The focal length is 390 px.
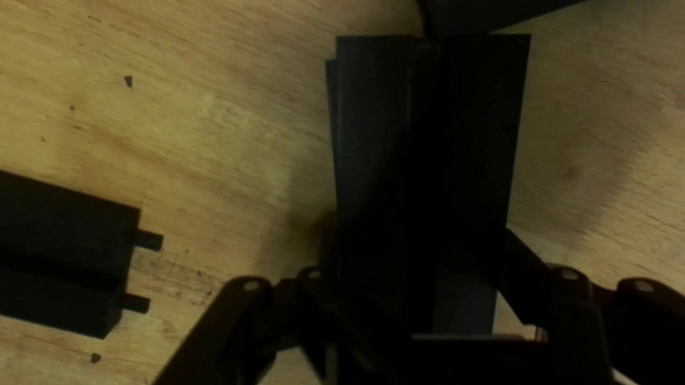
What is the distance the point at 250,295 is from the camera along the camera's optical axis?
4.23 inches

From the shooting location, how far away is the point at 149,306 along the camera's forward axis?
0.196 m

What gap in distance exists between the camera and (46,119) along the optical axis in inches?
6.64

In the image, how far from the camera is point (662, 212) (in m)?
0.187

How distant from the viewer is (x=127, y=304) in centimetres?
19.4

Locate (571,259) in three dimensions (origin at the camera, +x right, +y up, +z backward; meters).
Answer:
(0.112, -0.032, -0.194)

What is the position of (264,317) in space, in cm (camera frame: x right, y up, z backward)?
(-2.2, -3.4, -10.7)

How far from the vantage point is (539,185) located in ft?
0.598

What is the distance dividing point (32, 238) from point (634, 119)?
0.275 meters

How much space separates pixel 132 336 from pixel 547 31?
0.241m

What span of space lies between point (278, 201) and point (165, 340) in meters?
0.097

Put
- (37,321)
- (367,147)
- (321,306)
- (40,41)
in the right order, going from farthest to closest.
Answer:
(37,321) > (40,41) > (367,147) > (321,306)

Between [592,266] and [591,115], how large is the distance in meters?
0.075

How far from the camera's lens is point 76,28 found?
0.159 meters

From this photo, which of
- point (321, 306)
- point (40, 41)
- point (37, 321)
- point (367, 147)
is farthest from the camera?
point (37, 321)

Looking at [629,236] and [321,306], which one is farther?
[629,236]

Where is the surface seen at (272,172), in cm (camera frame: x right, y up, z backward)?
(-3.2, 1.0, -17.8)

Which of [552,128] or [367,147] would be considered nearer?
[367,147]

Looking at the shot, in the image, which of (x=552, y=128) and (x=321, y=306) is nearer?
(x=321, y=306)

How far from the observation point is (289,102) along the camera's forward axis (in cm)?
16.9

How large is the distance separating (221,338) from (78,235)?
0.127 meters

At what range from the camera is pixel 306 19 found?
160mm

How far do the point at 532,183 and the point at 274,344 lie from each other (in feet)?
0.448
